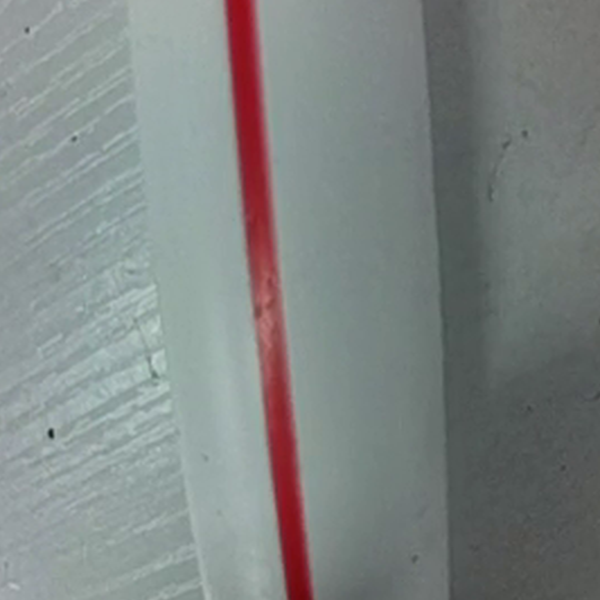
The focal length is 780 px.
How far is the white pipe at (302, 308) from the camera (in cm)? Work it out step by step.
True size ≈ 2.7 cm
Opposite edges: (162, 319), (436, 299)
Size in pixels = √((436 − 162)² + (319 − 299)²) = 275 px
Distance = focal length × true size / size in pixels = 780 × 2.7 / 275 = 7.7 cm
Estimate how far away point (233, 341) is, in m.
0.071
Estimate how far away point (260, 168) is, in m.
0.067
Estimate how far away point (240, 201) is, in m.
0.068
